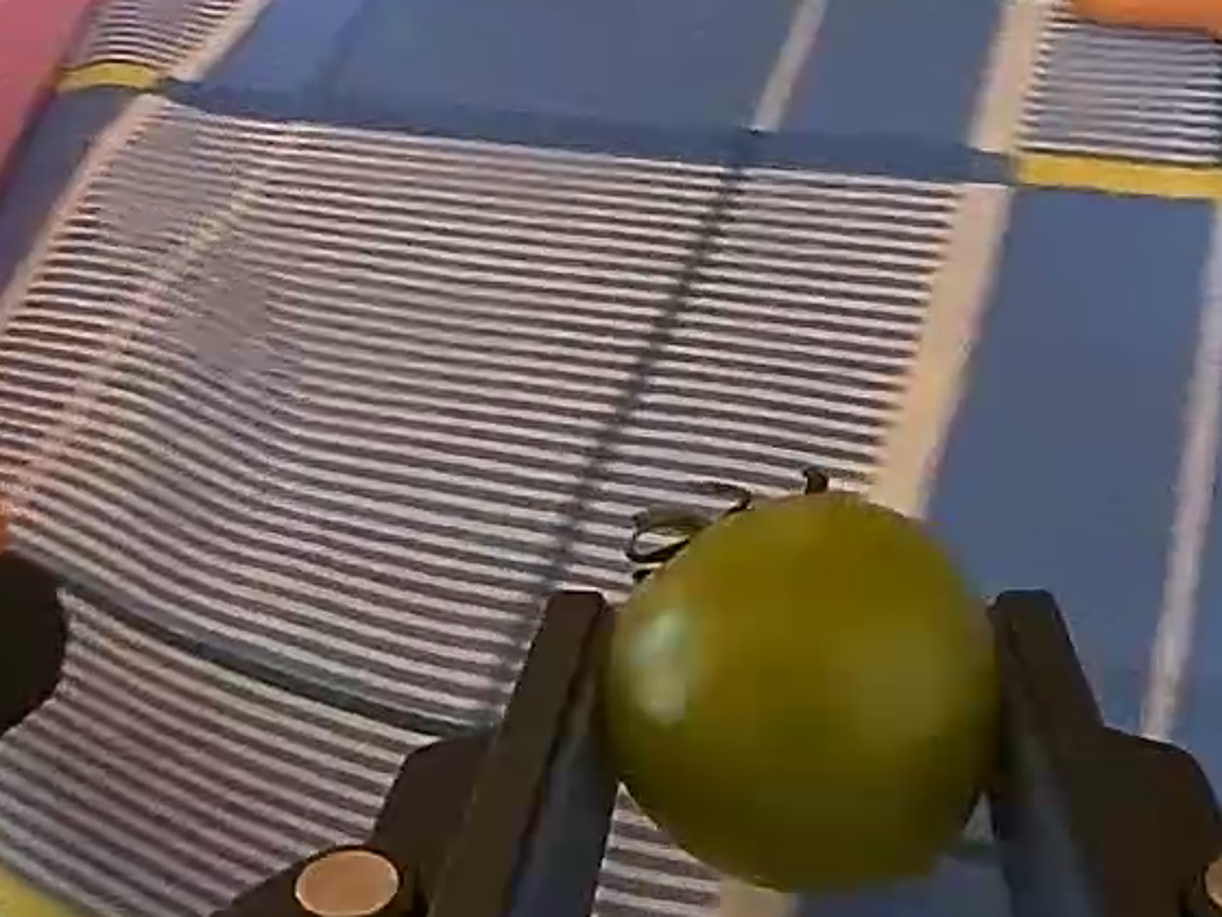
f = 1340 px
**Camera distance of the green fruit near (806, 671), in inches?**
3.9 inches

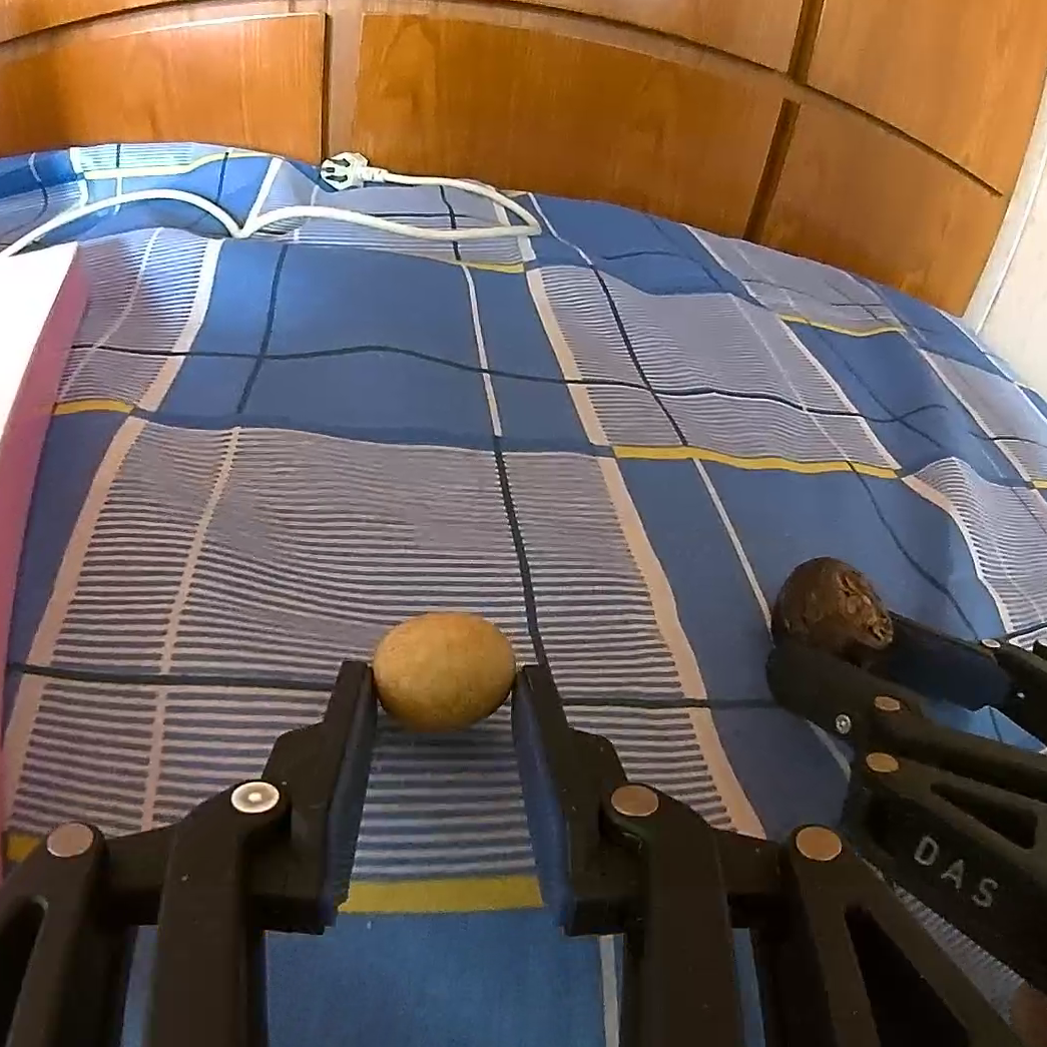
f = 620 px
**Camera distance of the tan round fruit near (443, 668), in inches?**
4.2 inches

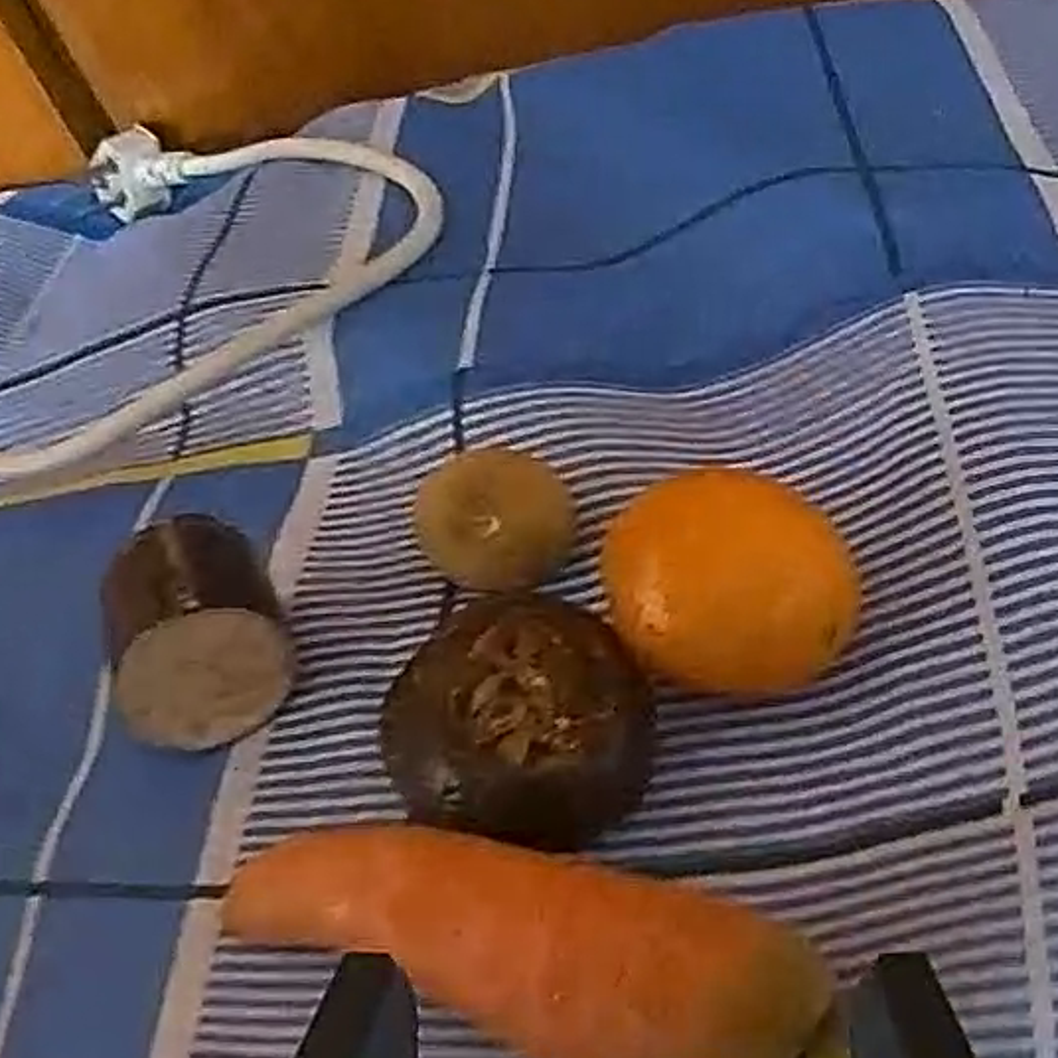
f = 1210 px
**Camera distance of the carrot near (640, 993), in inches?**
5.3 inches

